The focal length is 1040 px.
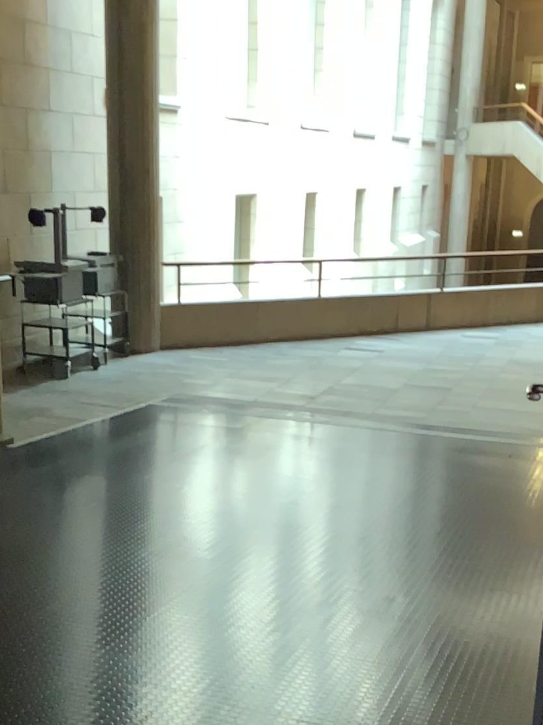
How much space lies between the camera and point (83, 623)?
3.76 m

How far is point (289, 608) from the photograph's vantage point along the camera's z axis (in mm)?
3981

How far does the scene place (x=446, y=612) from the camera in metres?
3.95

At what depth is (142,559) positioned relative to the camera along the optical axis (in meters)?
4.45
